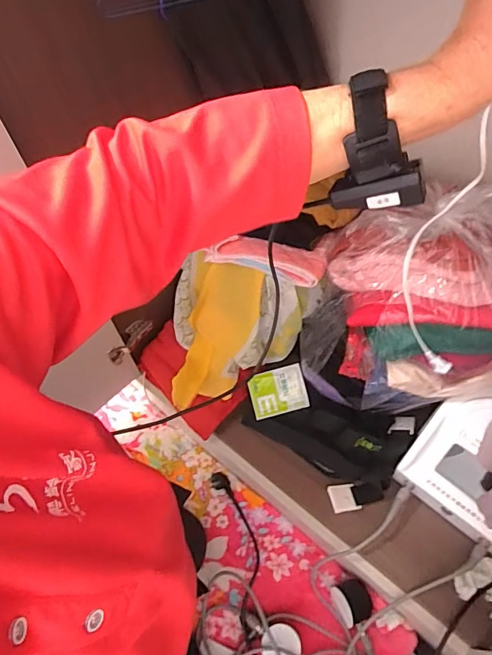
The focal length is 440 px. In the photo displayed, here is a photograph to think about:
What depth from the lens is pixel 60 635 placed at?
24.2 centimetres

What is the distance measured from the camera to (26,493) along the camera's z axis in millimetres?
260

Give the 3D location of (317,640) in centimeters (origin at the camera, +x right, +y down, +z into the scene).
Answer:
(12.3, 54.2, 76.3)

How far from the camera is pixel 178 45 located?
0.648m

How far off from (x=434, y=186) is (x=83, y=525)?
738 mm

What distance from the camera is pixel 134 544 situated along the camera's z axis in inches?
11.97

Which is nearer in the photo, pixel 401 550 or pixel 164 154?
pixel 164 154

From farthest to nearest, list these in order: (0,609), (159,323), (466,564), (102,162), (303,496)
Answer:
(159,323), (303,496), (466,564), (102,162), (0,609)

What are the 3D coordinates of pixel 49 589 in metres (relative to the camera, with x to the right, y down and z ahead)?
(-0.106, 0.142, 0.239)

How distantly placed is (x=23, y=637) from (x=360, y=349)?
637 millimetres

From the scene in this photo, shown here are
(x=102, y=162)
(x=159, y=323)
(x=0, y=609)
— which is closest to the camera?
(x=0, y=609)

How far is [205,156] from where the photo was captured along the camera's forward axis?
0.956 feet

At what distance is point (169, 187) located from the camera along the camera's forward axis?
0.305 m

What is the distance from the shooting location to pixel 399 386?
0.718 meters

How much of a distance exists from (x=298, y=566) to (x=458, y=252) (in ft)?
2.087

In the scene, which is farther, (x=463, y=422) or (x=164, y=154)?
(x=463, y=422)

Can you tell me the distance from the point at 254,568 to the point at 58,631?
2.228ft

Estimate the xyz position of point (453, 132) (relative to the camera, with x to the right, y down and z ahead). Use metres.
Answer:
(0.332, -0.312, 0.707)

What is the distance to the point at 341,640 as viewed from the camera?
75.9cm

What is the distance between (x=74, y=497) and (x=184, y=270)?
65.6 centimetres

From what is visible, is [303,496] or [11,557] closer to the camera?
[11,557]

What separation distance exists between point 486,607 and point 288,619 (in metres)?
0.325

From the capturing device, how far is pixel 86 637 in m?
0.254
